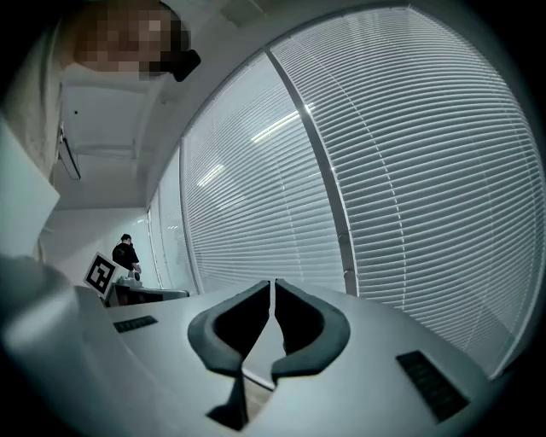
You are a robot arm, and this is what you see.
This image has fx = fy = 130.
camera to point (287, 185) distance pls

0.480 metres

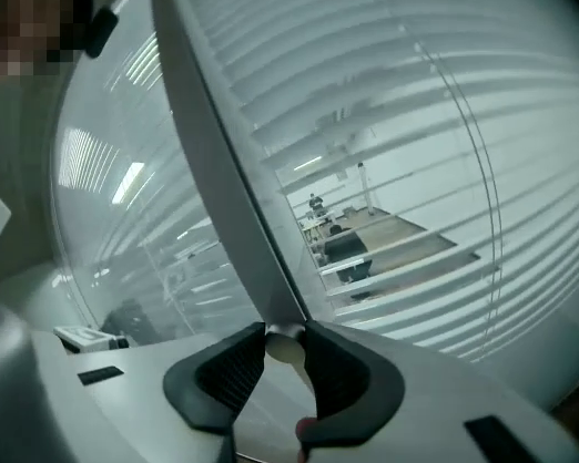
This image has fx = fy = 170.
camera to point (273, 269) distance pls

0.103 metres

